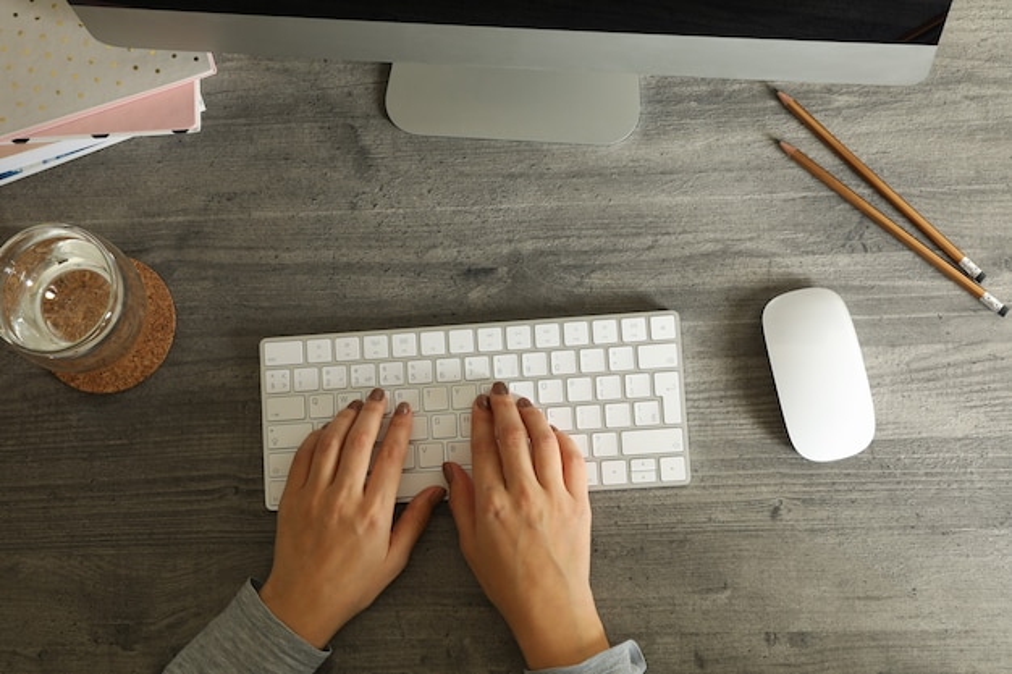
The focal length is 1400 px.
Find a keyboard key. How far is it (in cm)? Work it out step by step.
Location: (652, 442)
Endpoints: (623, 443), (681, 440)
Size in pixels = sqrt((681 - 623)^2 + (443 - 440)^2) = 58 px
Physical size ≈ 3.8 cm
Distance = focal length * physical size / size in pixels = 1400 * 3.8 / 58 = 91.7 cm
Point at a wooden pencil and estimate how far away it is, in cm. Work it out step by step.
Location: (894, 228)
Endpoints: (778, 141), (1007, 312)
Size in pixels = sqrt((1007 - 778)^2 + (312 - 141)^2) = 286 px
Physical size ≈ 19.3 cm
Distance = focal length * physical size / size in pixels = 1400 * 19.3 / 286 = 94.5 cm
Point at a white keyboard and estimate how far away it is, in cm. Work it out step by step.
Location: (464, 364)
Endpoints: (264, 390), (681, 393)
Size in pixels = sqrt((681 - 264)^2 + (393 - 390)^2) = 417 px
Physical size ≈ 27.7 cm
Distance = focal length * physical size / size in pixels = 1400 * 27.7 / 417 = 93.0 cm
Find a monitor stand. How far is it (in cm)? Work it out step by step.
Location: (513, 102)
Endpoints: (387, 96), (639, 109)
Size in pixels = sqrt((639 - 387)^2 + (109 - 96)^2) = 252 px
Physical size ≈ 17.3 cm
Distance = focal length * physical size / size in pixels = 1400 * 17.3 / 252 = 96.1 cm
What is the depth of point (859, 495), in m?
0.920
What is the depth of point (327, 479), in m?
0.919
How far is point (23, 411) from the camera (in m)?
0.948
